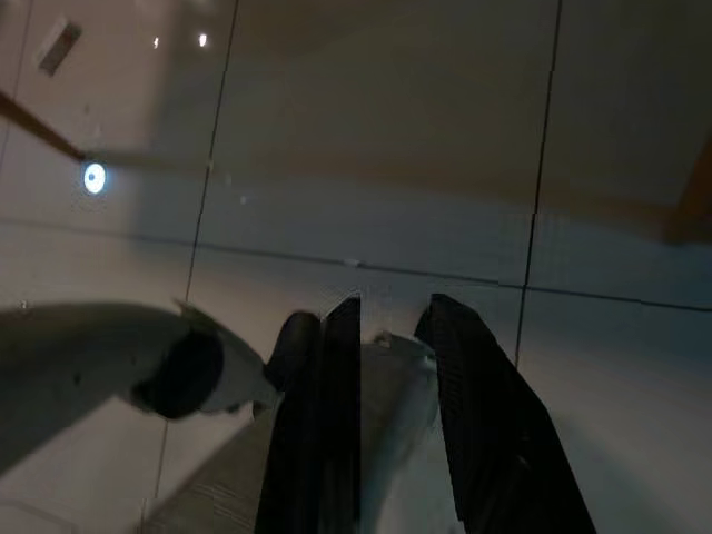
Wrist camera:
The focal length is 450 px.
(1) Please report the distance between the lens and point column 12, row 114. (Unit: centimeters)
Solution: About 77.7 centimeters.
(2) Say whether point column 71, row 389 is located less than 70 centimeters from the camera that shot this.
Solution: Yes.
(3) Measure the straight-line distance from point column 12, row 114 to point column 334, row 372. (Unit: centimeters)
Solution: About 96.0 centimeters.
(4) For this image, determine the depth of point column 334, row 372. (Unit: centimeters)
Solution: About 7.7 centimeters.
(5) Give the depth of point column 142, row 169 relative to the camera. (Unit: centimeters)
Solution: About 88.8 centimeters.
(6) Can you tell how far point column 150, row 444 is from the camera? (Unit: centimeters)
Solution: About 78.8 centimeters.
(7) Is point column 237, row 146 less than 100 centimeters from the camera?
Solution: Yes.
